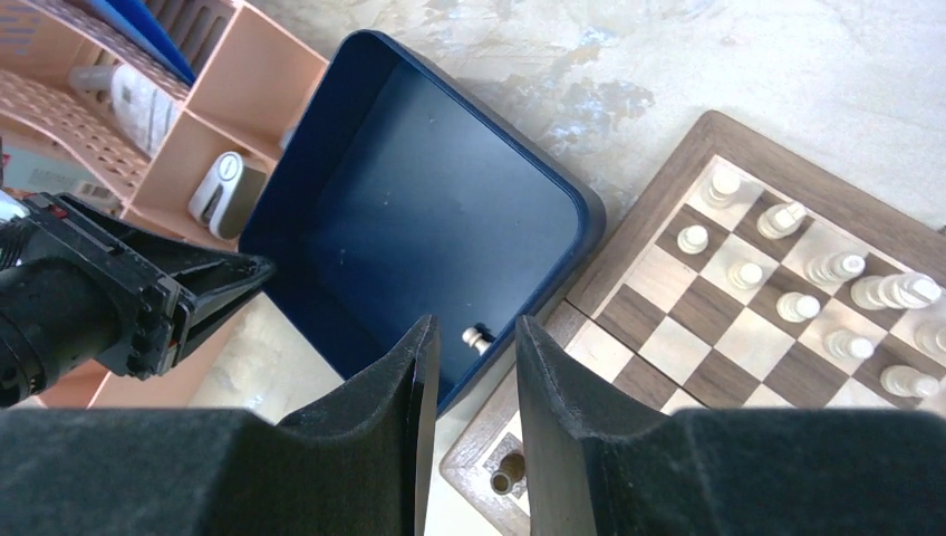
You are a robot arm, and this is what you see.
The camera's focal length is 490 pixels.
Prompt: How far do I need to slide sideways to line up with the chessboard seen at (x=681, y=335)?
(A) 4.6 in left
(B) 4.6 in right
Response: B

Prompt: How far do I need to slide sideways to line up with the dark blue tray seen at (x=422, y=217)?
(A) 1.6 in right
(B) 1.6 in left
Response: B

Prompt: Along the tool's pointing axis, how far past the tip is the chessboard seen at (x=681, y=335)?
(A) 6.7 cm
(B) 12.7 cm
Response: A

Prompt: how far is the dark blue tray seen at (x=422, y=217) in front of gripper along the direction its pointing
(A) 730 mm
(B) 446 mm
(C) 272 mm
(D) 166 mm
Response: D

